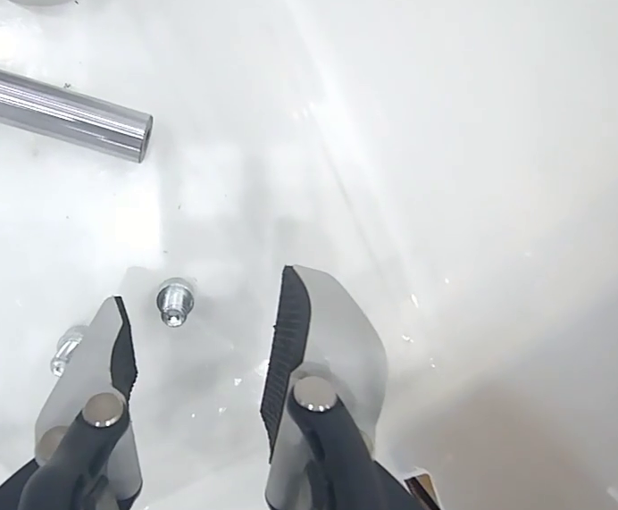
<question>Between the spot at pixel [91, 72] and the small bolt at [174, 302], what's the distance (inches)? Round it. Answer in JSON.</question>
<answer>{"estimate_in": 3}</answer>
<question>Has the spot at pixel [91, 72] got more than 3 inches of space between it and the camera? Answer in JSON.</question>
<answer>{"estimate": true}</answer>
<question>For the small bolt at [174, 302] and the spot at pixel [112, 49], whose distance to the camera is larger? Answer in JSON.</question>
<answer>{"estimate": "small bolt at [174, 302]"}</answer>
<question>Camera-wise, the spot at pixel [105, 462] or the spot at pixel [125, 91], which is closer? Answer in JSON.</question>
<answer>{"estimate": "spot at pixel [105, 462]"}</answer>
